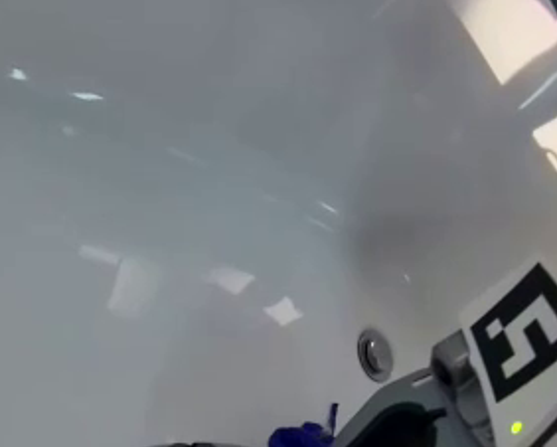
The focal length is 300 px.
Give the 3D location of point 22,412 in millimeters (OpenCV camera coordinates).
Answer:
(-164, 117, 119)

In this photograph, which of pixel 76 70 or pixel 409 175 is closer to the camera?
pixel 76 70

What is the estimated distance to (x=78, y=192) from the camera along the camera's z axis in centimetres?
22.2

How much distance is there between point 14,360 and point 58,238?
0.102 m

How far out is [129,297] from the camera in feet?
0.675

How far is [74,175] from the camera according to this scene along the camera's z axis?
0.746 feet

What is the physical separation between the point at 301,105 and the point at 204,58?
119mm

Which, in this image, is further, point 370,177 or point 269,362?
point 370,177

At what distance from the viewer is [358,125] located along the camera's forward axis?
386mm

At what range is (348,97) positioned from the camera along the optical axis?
1.194 ft

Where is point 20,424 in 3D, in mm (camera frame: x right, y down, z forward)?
(-163, 123, 114)

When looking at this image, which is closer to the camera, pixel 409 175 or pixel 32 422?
pixel 32 422

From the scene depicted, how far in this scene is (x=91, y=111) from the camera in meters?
0.261

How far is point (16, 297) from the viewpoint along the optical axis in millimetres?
158

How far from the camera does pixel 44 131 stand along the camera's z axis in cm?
22.8

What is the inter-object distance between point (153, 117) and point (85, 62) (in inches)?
3.61

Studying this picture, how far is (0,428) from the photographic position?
10.4 cm

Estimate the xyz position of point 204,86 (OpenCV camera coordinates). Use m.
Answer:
(-0.073, -0.151, 0.317)

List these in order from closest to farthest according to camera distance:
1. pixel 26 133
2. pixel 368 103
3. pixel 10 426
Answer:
pixel 10 426 < pixel 26 133 < pixel 368 103

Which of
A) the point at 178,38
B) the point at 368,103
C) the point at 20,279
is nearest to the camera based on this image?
the point at 20,279

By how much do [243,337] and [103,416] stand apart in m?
0.134

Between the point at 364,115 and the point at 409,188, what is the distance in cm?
12.2

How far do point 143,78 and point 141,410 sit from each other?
316mm
